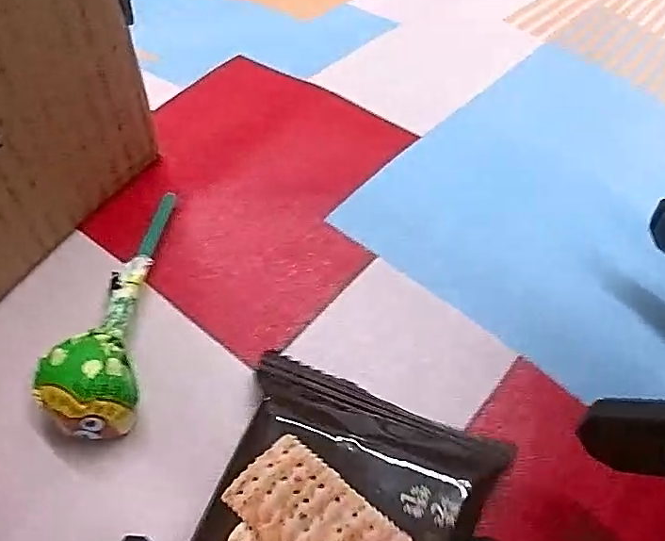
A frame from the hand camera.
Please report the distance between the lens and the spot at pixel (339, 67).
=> 215 millimeters.
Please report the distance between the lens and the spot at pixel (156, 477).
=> 124 millimeters.
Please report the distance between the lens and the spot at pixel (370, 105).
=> 200 millimeters.
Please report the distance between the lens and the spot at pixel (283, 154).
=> 185 millimeters.
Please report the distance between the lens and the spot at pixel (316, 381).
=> 132 millimeters.
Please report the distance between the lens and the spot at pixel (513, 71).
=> 217 millimeters.
